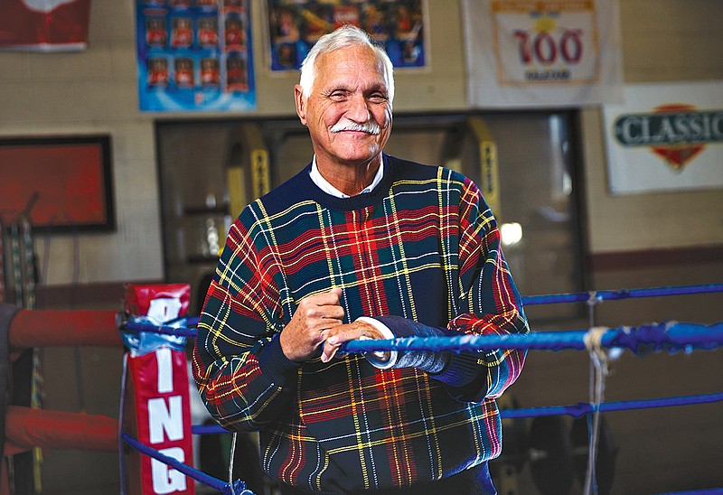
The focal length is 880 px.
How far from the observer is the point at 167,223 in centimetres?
505

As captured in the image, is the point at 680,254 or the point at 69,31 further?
the point at 680,254

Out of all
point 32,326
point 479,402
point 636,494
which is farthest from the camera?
point 636,494

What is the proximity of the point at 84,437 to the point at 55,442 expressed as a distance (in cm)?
13

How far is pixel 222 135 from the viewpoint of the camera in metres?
5.13

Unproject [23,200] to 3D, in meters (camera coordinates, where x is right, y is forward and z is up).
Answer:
(-1.82, 4.73, 0.25)

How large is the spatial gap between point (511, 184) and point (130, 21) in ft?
8.20

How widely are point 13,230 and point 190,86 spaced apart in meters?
1.25

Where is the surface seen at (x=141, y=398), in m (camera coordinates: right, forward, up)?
(-0.51, 2.02, -0.35)

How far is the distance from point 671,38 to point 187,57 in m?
3.12

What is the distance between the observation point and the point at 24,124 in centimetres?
478

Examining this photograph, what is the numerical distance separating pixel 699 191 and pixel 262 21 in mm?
3009

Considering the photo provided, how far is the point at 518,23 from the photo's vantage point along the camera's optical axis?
17.7 ft

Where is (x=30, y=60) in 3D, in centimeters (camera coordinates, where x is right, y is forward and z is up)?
(-180, 478, 102)

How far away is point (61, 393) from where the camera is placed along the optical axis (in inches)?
187

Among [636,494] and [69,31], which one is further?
[69,31]

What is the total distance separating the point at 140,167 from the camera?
4.93 metres

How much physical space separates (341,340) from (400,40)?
14.4ft

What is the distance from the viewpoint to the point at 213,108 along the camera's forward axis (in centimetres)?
501

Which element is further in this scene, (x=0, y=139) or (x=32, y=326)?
(x=0, y=139)

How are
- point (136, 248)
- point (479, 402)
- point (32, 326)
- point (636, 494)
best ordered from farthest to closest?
point (136, 248) > point (636, 494) > point (32, 326) > point (479, 402)

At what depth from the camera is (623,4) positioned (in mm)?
5645

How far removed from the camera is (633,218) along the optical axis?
5652 millimetres
